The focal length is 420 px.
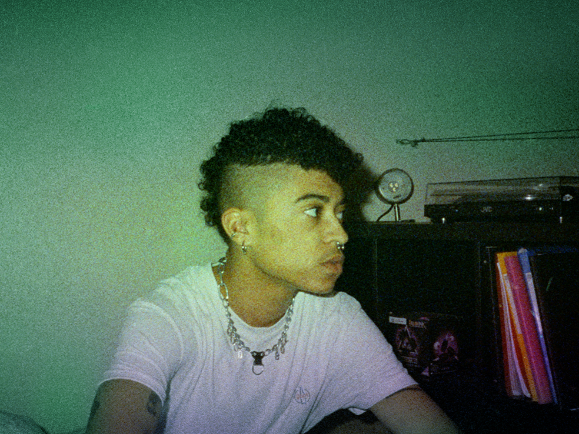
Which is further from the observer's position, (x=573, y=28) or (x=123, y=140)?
(x=573, y=28)

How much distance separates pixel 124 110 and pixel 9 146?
38cm

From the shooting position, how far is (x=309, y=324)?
4.25 feet

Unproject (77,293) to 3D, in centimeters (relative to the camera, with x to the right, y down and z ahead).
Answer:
(-73, 26, 149)

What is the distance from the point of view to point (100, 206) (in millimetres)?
1493

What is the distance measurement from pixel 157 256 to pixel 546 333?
1.27 metres

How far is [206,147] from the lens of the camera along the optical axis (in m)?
1.60

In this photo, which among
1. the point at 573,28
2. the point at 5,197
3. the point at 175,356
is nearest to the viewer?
the point at 175,356

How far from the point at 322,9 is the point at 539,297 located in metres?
1.33

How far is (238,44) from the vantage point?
1.62m

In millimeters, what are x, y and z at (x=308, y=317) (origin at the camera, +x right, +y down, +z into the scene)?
(59, 307, 1305)

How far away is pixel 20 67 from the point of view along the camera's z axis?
1397 millimetres

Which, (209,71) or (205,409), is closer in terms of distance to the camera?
(205,409)

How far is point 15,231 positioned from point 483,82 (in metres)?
1.99

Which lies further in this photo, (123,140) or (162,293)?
(123,140)

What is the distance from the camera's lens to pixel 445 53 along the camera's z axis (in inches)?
73.4

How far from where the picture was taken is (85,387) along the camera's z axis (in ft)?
4.93

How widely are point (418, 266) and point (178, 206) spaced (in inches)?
34.7

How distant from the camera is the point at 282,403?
3.99ft

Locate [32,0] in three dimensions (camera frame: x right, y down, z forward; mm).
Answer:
(-866, -730, 1410)

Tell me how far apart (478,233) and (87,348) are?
4.41 feet

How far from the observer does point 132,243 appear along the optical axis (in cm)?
153

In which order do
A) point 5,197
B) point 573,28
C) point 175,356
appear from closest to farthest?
point 175,356 → point 5,197 → point 573,28
